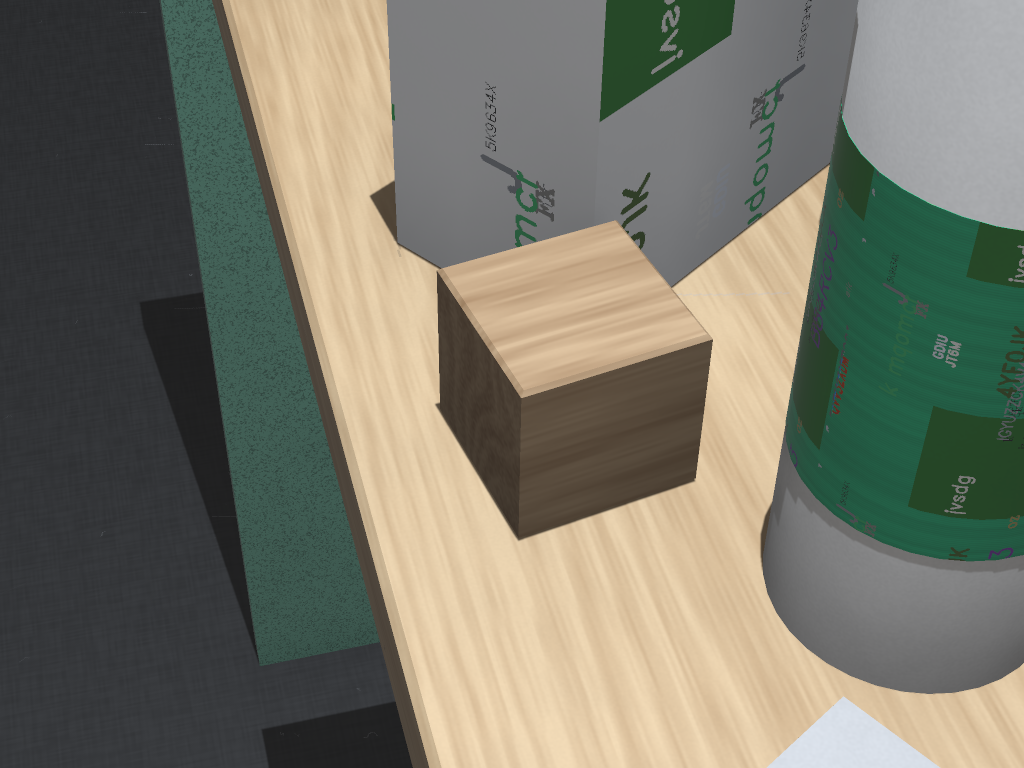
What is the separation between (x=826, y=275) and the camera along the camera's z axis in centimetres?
29.1

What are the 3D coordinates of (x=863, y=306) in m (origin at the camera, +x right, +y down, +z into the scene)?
(0.059, -0.013, 0.282)

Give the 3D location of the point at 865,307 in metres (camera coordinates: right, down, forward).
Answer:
(0.059, -0.013, 0.281)

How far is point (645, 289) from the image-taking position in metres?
0.35

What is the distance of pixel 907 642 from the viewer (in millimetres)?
323

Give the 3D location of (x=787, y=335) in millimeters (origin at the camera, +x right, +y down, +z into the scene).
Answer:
(67, -12, 410)

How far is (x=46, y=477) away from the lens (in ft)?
4.16

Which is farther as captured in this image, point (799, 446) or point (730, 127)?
point (730, 127)

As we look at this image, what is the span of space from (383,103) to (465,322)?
0.486 ft

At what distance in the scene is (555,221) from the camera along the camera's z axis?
1.265ft

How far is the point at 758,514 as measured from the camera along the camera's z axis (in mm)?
367

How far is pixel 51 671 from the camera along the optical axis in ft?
3.73

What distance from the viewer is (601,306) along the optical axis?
1.151ft

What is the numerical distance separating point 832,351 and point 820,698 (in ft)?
0.25

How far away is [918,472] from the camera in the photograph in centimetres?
29.4

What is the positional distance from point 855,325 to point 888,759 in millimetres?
72

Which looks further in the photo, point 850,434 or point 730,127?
point 730,127

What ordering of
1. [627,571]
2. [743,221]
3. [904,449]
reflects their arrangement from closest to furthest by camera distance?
[904,449] < [627,571] < [743,221]

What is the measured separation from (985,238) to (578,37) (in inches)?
4.70

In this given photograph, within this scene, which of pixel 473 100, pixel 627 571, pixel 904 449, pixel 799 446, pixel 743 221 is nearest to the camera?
pixel 904 449

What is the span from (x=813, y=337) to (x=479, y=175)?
120 mm

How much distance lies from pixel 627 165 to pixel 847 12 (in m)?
0.09

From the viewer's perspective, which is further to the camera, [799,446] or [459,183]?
[459,183]
